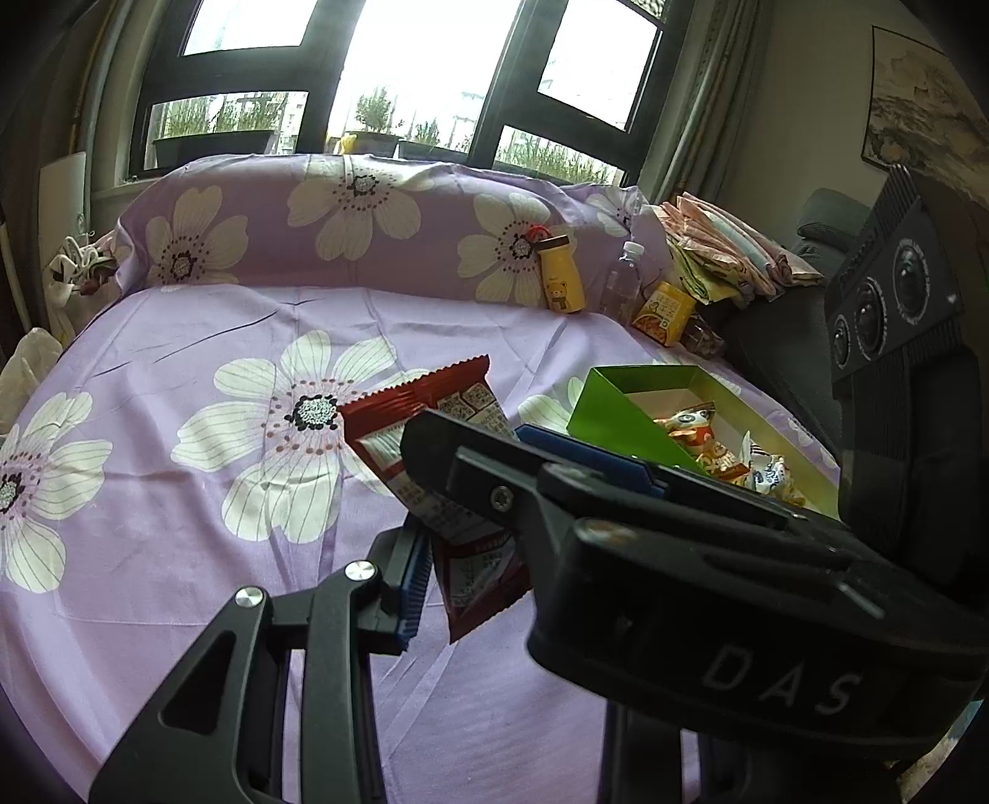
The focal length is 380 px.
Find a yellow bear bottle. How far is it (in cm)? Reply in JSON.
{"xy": [560, 276], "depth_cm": 63.8}
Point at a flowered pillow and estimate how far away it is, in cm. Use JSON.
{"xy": [347, 217], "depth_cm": 50.9}
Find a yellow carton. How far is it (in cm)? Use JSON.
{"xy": [665, 313], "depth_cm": 68.0}
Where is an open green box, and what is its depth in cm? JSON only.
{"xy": [609, 412], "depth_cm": 31.6}
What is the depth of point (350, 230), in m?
0.519
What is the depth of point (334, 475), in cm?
24.8
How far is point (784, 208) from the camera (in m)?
0.953
